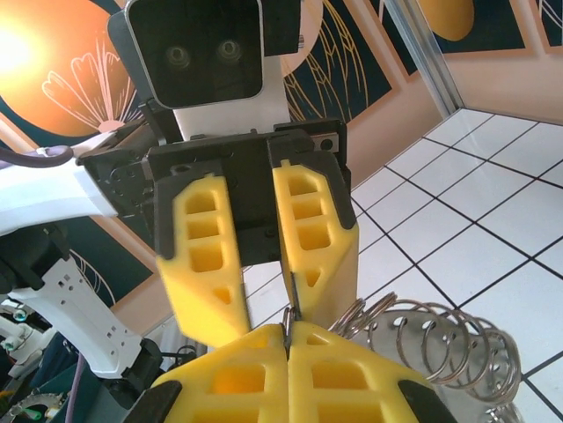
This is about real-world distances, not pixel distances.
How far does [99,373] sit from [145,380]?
69 mm

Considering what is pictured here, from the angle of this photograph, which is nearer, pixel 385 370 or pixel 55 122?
pixel 385 370

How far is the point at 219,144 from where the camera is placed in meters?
0.149

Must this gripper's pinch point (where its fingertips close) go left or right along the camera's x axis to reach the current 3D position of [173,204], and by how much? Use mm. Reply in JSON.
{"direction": "left", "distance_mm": 41}

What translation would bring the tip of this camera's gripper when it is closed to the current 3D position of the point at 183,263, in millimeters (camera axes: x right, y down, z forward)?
(-33, -19, 17)

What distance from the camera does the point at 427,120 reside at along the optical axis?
797 mm

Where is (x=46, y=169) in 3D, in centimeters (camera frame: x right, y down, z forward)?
(-19.0, -3.7, 27.8)

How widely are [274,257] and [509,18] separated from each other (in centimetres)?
56.3

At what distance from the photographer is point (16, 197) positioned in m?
0.297

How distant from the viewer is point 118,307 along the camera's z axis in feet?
2.834

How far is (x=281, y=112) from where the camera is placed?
0.161 m

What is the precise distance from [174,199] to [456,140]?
66.0 cm

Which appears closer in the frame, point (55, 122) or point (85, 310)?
point (85, 310)

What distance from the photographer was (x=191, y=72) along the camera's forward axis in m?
0.131

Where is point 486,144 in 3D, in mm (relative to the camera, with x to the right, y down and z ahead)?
(352, -120, 593)

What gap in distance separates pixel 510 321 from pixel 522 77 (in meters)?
0.413

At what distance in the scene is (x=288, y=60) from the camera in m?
0.707

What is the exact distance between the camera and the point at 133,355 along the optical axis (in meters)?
0.529

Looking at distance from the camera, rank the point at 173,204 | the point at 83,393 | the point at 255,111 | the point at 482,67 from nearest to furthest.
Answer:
1. the point at 173,204
2. the point at 255,111
3. the point at 482,67
4. the point at 83,393

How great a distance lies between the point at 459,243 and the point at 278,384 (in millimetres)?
480

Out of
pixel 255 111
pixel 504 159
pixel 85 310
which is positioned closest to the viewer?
pixel 255 111

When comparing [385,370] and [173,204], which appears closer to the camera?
[385,370]

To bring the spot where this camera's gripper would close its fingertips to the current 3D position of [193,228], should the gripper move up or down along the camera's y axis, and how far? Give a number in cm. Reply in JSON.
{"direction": "up", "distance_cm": 3.0}

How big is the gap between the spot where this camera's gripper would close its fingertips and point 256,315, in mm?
578

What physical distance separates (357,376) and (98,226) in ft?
2.700

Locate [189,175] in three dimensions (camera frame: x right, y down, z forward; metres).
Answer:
(-0.037, -0.016, 0.139)

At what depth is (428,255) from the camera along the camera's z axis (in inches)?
19.55
